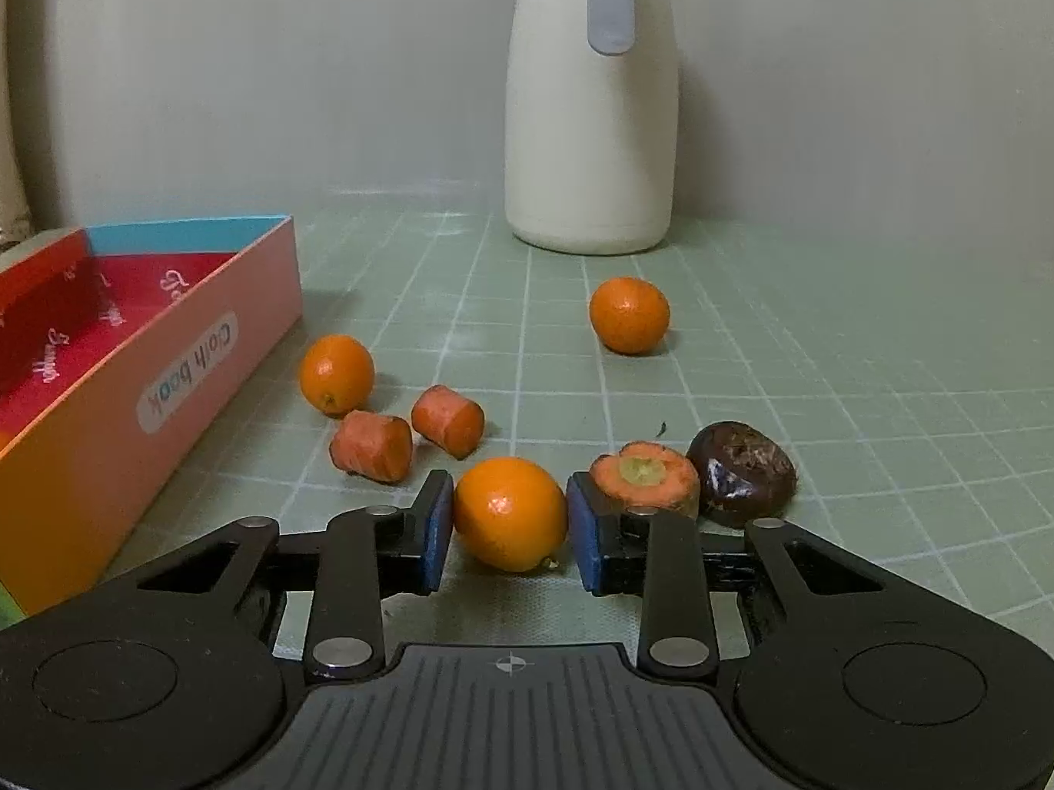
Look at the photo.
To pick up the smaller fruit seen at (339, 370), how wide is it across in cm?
3.2
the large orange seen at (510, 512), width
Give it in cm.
3.1
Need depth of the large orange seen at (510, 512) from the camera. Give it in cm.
14.4
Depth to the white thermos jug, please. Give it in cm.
35.8
